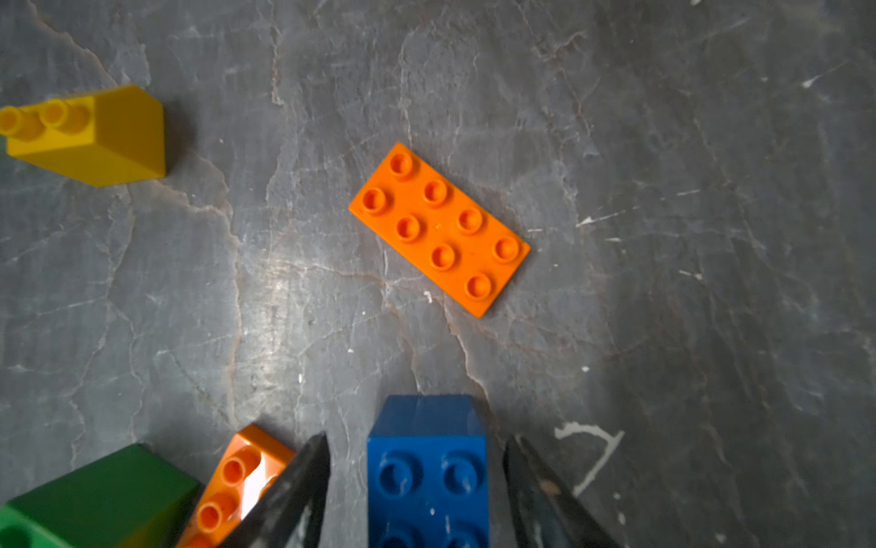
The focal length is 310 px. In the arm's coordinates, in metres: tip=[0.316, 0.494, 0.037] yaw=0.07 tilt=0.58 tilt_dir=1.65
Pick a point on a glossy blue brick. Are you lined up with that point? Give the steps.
Glossy blue brick: pixel (426, 470)
Where the gripper would land: (423, 450)
Error right in the image ~ 0.000 m
Error up in the image ~ 0.004 m
Image right, in the arm's axes = (cos(yaw), sin(yaw)) = (cos(0.07), sin(0.07)) = (0.998, 0.070)
Image up, in the arm's axes = (-sin(yaw), cos(yaw)) = (-0.070, 0.998)
Move = error right * image right + error up * image up = 0.000 * (0.998, 0.070) + 0.004 * (-0.070, 0.998) = (0.000, 0.004) m
New position = tip + move = (0.316, 0.494) + (0.000, 0.004) = (0.316, 0.498) m
Length of the move = sqrt(0.000**2 + 0.004**2) = 0.004 m
Lined up (within 0.02 m)? 0.004 < 0.02, so yes
